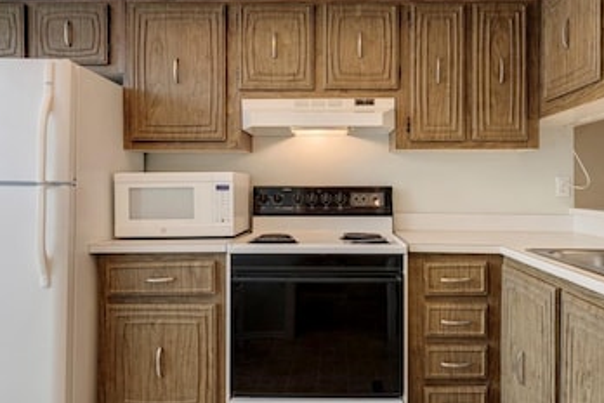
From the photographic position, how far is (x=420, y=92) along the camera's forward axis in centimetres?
247

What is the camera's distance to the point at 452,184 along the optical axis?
8.92 ft

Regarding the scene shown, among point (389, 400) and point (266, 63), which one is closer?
point (389, 400)

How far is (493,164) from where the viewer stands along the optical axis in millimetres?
2691

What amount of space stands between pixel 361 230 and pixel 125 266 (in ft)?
4.00

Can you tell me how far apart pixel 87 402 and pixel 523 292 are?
6.30 ft

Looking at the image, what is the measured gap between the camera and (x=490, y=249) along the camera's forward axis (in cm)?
211

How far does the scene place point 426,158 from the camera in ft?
8.92

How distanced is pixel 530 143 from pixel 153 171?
6.82 ft

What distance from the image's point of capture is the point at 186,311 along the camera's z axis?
224 cm

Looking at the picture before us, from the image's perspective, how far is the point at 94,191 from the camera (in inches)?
89.5

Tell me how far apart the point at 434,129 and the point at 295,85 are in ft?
2.49

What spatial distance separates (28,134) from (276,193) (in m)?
1.22

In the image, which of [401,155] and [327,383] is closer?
[327,383]

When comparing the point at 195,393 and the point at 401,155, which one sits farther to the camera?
the point at 401,155

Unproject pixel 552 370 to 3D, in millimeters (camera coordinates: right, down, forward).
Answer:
(861, 578, 1615)

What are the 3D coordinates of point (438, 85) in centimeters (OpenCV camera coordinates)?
(72, -60, 247)

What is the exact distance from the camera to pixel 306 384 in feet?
7.04

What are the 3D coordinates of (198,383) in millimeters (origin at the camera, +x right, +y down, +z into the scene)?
(-457, 814, 2233)

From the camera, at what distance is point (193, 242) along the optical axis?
2278mm

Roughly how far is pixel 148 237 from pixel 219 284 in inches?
17.5
